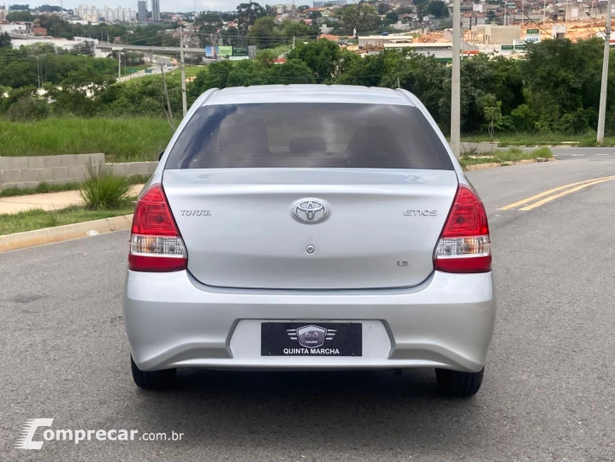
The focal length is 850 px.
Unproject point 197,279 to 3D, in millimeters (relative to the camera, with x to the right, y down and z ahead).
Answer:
(-517, 226, 3998)

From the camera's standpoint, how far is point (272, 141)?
4.59m

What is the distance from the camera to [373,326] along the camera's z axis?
12.9 ft

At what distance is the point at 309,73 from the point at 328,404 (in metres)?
70.1

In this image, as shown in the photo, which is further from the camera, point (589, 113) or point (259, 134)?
point (589, 113)

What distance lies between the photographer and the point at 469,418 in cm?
453

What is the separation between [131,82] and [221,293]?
217ft

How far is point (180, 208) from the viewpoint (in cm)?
402

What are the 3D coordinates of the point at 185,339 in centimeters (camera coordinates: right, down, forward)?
(-57, 50, 396)

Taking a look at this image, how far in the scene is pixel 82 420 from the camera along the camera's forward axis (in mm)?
4426

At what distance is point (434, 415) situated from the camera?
4.57m

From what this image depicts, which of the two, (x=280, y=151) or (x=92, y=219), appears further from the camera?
(x=92, y=219)

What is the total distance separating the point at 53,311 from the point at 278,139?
122 inches

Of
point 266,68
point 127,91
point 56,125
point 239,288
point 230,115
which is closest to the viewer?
point 239,288

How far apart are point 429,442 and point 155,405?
4.98 ft

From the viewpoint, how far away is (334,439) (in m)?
4.20

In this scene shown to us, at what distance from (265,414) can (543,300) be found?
3677mm

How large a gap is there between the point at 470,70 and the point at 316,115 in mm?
61388

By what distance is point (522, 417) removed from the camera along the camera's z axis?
4559mm

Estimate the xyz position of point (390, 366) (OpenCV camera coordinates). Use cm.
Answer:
(39, 63, 398)

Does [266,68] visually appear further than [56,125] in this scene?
Yes

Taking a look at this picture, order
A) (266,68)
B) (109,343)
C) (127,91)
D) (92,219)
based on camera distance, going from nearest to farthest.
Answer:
1. (109,343)
2. (92,219)
3. (127,91)
4. (266,68)

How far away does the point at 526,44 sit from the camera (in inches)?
2584
